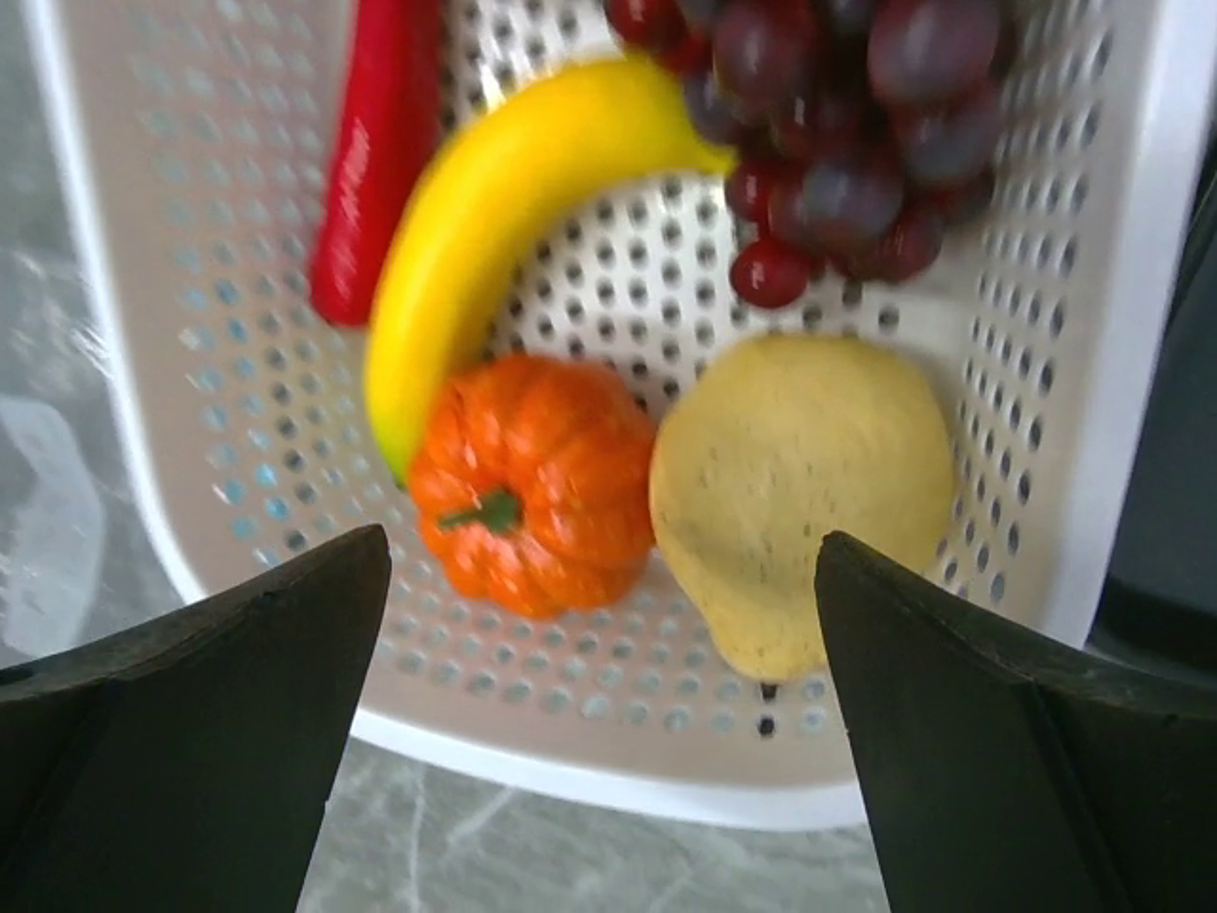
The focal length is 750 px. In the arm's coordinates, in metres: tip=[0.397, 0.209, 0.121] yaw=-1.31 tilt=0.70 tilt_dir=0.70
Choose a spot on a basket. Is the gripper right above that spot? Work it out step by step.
Basket: at (193, 105)
Where the gripper would land: (651, 493)
Error right in the picture ≈ -0.137 m
Error up in the picture ≈ 0.097 m
Picture right, in the arm's axes = (cos(yaw), sin(yaw)) = (cos(-1.31), sin(-1.31)) = (0.258, -0.966)
Picture up, in the arm's axes = (-sin(yaw), cos(yaw)) = (0.966, 0.258)
Move = error right × picture right + error up × picture up = -0.137 × (0.258, -0.966) + 0.097 × (0.966, 0.258) = (0.058, 0.157) m
New position = tip + move = (0.397, 0.209) + (0.058, 0.157) = (0.455, 0.366) m
Length of the move = √(0.058² + 0.157²) = 0.167 m
Lined up (within 0.02 m)? 0.167 ≥ 0.02, so no
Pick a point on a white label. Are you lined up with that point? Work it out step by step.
White label: at (57, 546)
Where the gripper would land: (651, 493)
Error right in the picture ≈ -0.302 m
Error up in the picture ≈ -0.074 m
Picture right, in the arm's axes = (cos(yaw), sin(yaw)) = (cos(-1.31), sin(-1.31)) = (0.258, -0.966)
Picture up, in the arm's axes = (-sin(yaw), cos(yaw)) = (0.966, 0.258)
Move = error right × picture right + error up × picture up = -0.302 × (0.258, -0.966) + (-0.074) × (0.966, 0.258) = (-0.149, 0.273) m
New position = tip + move = (0.397, 0.209) + (-0.149, 0.273) = (0.248, 0.482) m
Length of the move = √((-0.149)² + 0.273²) = 0.311 m
Lined up (within 0.02 m)? 0.311 ≥ 0.02, so no
